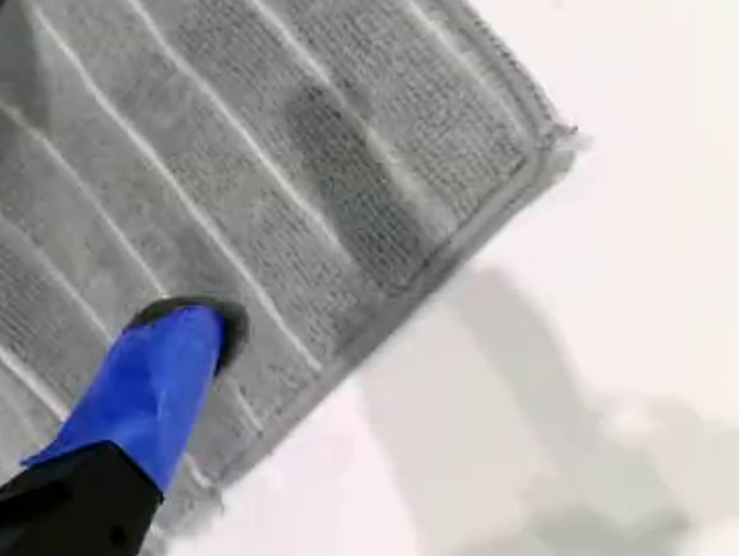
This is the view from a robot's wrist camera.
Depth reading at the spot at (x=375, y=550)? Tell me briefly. I'd say 19.4 cm.
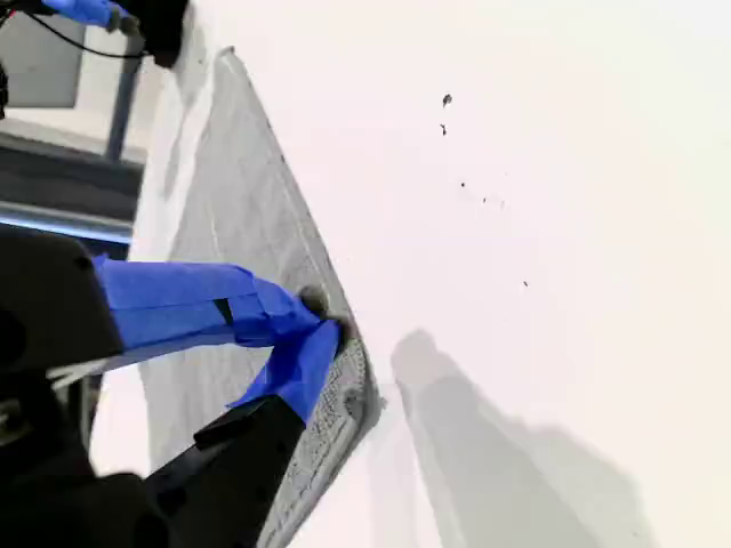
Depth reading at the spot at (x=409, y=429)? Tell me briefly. I'd say 15.2 cm.
